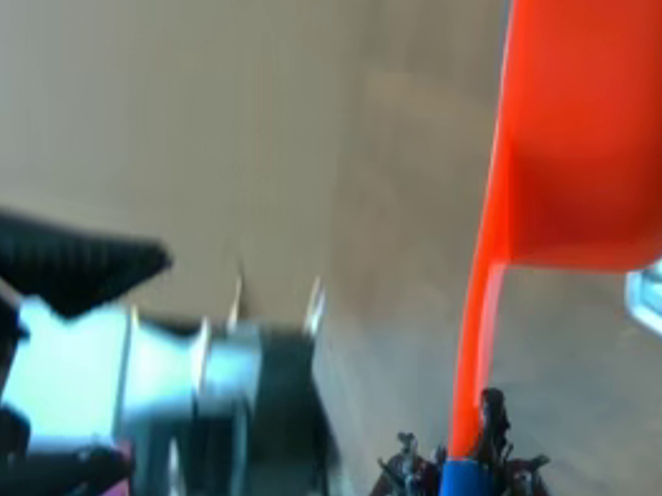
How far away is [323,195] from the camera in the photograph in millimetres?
1115

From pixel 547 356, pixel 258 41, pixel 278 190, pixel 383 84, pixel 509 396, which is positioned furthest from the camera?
pixel 278 190

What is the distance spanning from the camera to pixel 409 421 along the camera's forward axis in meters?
0.72

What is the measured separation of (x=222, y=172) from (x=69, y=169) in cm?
17.5

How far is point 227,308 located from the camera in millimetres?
1140

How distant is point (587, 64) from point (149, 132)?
0.97m

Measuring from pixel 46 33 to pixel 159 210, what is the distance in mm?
241

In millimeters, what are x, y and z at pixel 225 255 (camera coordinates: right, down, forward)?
(-131, 8, 1114)

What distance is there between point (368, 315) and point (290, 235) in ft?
0.86

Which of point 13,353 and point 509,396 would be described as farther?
point 509,396

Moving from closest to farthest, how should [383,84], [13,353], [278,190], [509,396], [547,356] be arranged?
1. [13,353]
2. [547,356]
3. [509,396]
4. [383,84]
5. [278,190]

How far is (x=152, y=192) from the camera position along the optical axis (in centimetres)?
106.5

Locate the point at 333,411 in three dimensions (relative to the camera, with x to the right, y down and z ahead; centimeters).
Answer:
(0.8, 19.4, 100.2)

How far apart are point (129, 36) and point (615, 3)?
0.95 metres

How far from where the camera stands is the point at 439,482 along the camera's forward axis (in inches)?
3.26

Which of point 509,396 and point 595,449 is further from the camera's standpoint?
point 509,396

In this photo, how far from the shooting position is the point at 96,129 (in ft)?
3.36

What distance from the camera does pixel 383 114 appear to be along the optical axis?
0.94 metres

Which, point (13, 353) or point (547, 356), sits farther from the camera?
point (547, 356)

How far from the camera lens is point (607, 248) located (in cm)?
10.9

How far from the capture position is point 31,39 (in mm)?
971

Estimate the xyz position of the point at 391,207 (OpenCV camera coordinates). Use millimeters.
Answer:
(65, -42, 856)

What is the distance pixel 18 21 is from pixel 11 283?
2.175 ft
